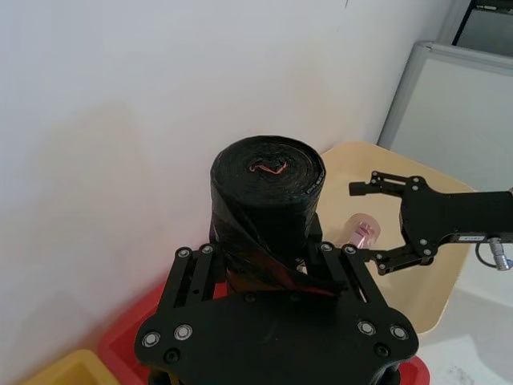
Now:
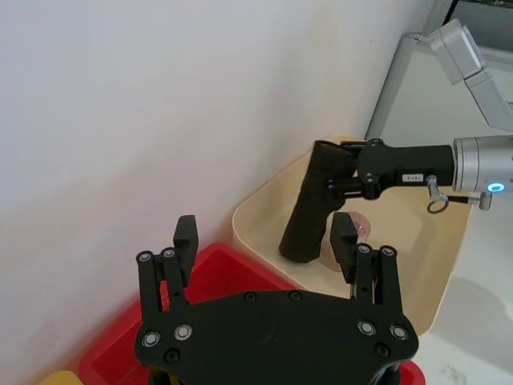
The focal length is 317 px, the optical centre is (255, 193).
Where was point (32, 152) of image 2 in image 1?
[66, 142]
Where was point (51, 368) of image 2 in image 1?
[73, 347]
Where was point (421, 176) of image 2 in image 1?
moved
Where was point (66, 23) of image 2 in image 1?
[101, 27]
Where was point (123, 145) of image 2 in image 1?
[144, 139]
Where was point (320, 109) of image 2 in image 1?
[331, 113]
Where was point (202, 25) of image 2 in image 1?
[220, 30]
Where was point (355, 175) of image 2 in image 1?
moved
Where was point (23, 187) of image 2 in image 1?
[57, 173]
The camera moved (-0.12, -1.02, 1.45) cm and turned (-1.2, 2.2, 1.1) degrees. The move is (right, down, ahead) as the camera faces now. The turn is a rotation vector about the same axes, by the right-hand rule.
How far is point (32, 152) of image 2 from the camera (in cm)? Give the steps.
Match in image 1: (66, 142)
Lens distortion: small
Corrected for the turn = (66, 142) rotated by (1.2, -2.2, -1.1) degrees = (47, 138)
Disparity in x = 47 - 32 = 15 px
Pixels from centre = 47 - 255 = -208 px
Depth = (focal length · move right - pixels from centre · move ahead) / disparity = (317 · (-0.12) - (-208) · 1.45) / 15 = (-38.04 - (-301.6)) / 15 = 263.56 / 15 = 17.6 cm
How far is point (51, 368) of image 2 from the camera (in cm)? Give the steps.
Match in image 1: (73, 347)
Lens distortion: small
Corrected for the turn = (73, 347) rotated by (1.2, -2.2, -1.1) degrees = (61, 346)
Disparity in y = 346 - 368 = -22 px
Pixels from centre = 346 - 193 = 153 px
Depth = (focal length · move down - pixels from centre · move ahead) / disparity = (317 · (-1.02) - 153 · 1.45) / (-22) = (-323.34 - 221.85) / (-22) = -545.19 / (-22) = 24.8 cm
